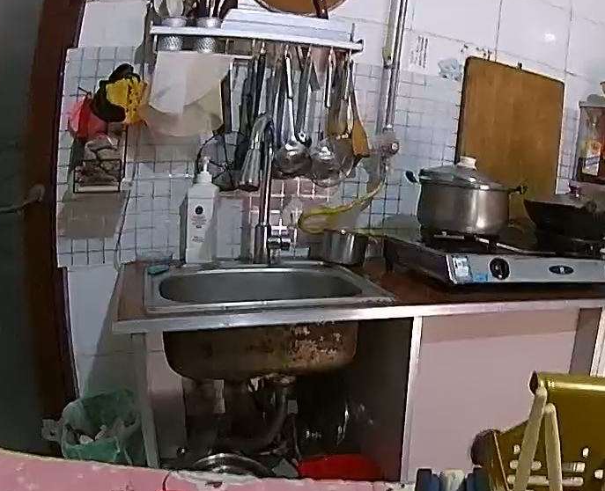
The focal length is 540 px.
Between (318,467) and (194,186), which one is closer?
(318,467)

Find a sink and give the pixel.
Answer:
[267,290]

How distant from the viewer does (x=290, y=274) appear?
4.314 ft

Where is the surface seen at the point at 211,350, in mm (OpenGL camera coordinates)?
(-189, -205, -1090)

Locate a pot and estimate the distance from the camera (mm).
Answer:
(461, 202), 1332 mm

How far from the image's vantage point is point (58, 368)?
148.3 centimetres

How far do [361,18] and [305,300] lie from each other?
959mm

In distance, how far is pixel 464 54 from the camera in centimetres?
169.1

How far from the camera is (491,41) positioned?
67.46 inches

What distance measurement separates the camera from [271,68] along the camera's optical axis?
145.1cm

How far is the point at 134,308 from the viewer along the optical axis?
3.355ft

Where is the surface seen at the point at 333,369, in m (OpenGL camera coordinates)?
(0.065, -0.269, -1.173)

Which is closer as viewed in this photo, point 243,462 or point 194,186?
point 243,462

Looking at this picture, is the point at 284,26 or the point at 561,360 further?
the point at 284,26

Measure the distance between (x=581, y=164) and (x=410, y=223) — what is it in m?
0.803

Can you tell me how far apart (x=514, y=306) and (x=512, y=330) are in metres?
0.122

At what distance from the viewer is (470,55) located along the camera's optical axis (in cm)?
169.8

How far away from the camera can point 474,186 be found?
1320 millimetres

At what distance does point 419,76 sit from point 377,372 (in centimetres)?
94.8
